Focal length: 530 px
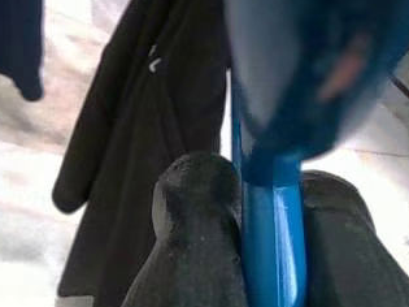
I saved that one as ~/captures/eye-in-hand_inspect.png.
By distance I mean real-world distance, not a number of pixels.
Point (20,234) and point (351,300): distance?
about 85.4 centimeters
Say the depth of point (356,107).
about 7.6 centimeters
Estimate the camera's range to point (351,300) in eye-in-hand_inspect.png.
about 6.1 centimeters
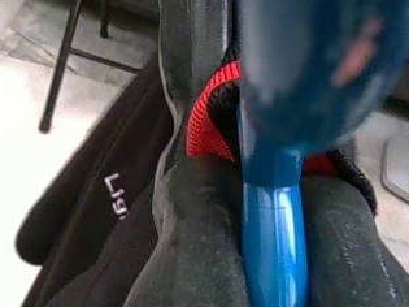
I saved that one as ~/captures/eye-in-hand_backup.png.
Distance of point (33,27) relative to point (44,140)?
about 42.8 centimeters
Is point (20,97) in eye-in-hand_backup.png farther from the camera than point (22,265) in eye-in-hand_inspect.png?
yes
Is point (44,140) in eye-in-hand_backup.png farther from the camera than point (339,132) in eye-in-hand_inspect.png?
yes
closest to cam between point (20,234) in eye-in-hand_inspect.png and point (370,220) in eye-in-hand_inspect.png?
point (370,220) in eye-in-hand_inspect.png
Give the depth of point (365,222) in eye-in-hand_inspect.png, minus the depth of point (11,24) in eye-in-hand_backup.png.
-133.6 centimeters
